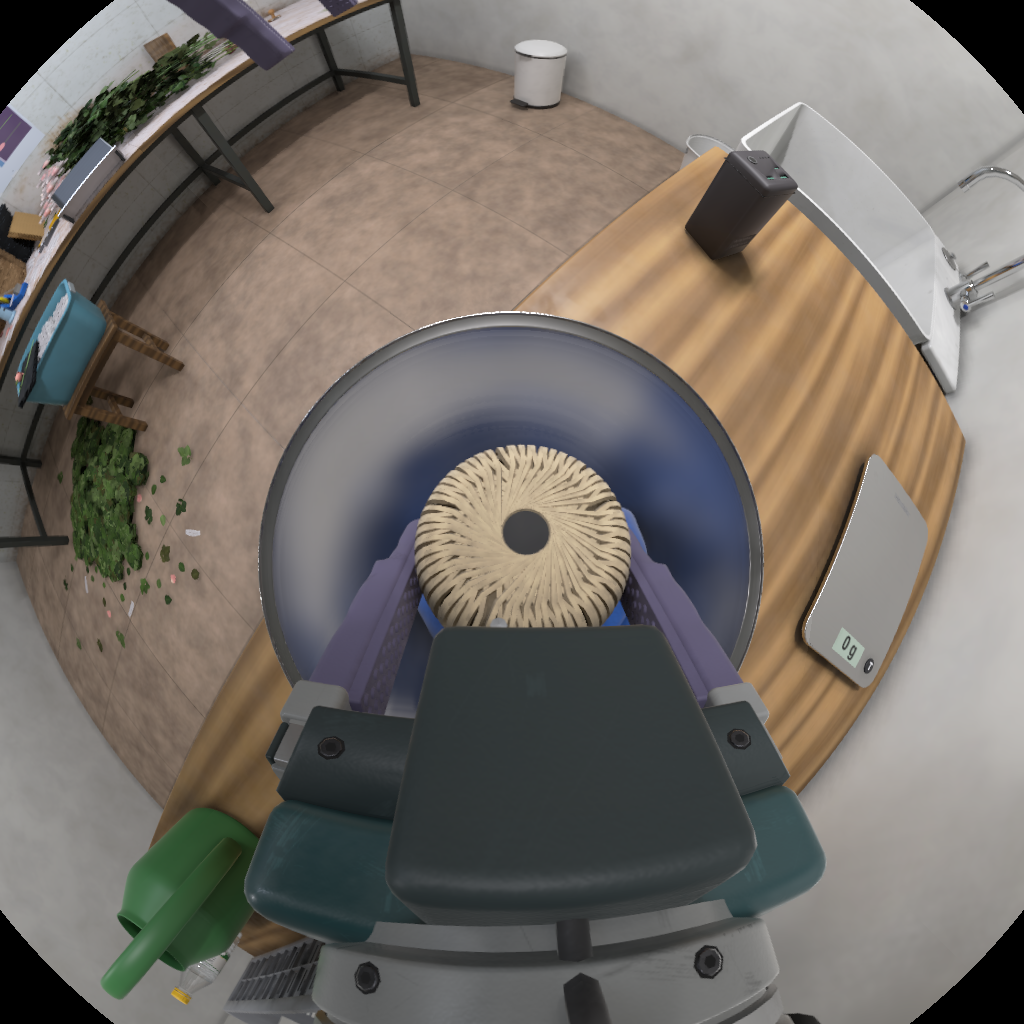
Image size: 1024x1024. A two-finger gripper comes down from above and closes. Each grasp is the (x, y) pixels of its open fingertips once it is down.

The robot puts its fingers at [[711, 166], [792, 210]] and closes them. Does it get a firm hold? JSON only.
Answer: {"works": true}

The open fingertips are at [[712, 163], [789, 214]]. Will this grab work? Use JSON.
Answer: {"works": true}

